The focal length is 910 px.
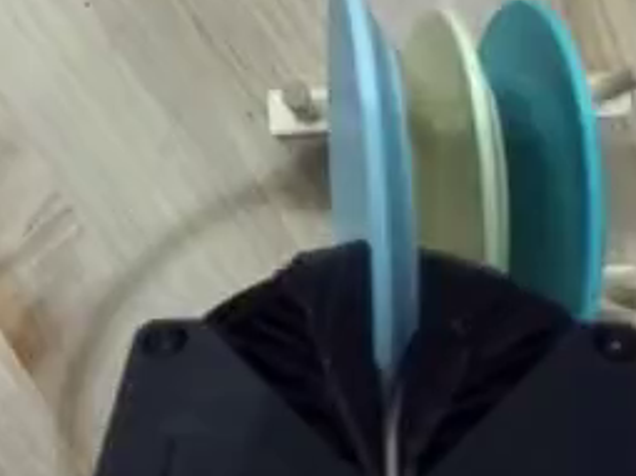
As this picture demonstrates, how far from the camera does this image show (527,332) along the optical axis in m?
0.147

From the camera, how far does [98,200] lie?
13.12 inches

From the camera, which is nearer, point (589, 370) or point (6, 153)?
point (589, 370)

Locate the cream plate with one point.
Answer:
(447, 183)

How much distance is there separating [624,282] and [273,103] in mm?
139

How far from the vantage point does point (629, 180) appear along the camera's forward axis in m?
0.325

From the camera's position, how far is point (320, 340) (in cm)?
15.0

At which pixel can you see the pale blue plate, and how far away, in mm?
(387, 183), 168 mm

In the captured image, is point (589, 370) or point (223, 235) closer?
point (589, 370)

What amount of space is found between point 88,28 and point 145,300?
0.328 feet

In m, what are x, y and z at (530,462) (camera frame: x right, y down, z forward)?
(0.028, 0.030, 0.120)

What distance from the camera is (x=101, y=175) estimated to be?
0.333m

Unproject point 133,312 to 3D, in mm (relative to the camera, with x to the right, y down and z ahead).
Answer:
(-66, 27, 334)

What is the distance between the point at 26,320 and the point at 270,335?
0.677 ft

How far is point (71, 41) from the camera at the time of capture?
33.2cm

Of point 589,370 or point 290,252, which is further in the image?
point 290,252

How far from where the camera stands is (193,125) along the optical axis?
0.331 meters

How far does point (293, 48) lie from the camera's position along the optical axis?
328 mm

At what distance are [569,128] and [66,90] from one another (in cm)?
18.9

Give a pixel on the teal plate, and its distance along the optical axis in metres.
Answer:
(544, 145), 0.234 metres
